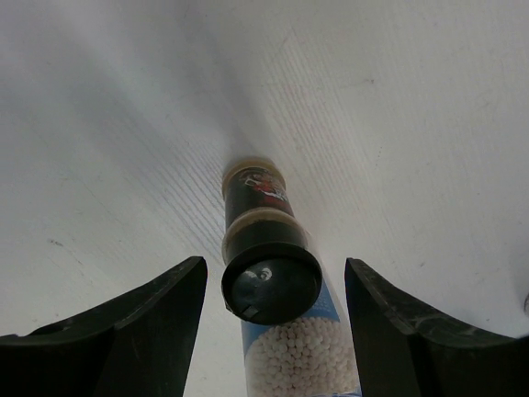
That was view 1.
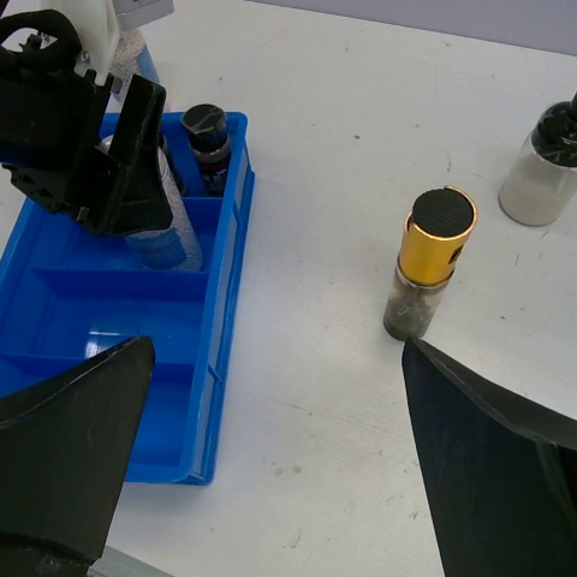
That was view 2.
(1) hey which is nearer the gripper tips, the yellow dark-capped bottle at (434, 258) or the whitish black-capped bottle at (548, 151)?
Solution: The yellow dark-capped bottle.
